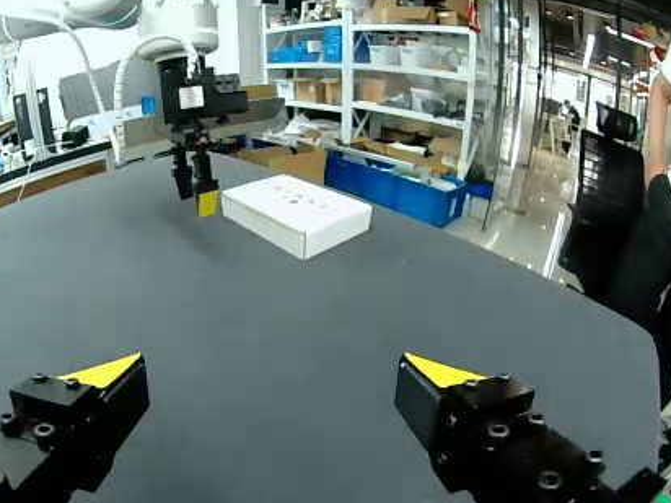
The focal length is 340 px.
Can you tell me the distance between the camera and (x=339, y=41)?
9.026 feet

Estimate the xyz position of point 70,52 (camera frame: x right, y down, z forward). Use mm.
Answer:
(-2346, -1870, 2054)

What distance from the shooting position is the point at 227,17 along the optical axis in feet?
9.981

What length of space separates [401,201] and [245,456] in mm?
2393

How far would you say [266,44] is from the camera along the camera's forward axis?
11.023 feet

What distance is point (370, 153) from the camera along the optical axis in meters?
2.729

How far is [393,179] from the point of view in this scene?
8.088 feet

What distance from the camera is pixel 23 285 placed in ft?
1.055

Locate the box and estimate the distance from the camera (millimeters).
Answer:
(297, 212), 484 millimeters

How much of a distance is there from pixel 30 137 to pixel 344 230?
1.462m

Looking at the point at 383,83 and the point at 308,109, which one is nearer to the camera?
the point at 383,83

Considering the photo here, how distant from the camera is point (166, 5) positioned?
26.1cm

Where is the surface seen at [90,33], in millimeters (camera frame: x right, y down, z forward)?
(-2198, -2091, 2115)

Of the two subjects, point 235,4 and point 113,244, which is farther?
point 235,4

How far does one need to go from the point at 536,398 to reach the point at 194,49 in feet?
1.556

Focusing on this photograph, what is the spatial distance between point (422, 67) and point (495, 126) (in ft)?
2.409

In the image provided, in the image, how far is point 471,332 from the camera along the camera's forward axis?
0.339m

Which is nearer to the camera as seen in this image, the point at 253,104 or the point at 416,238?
the point at 416,238
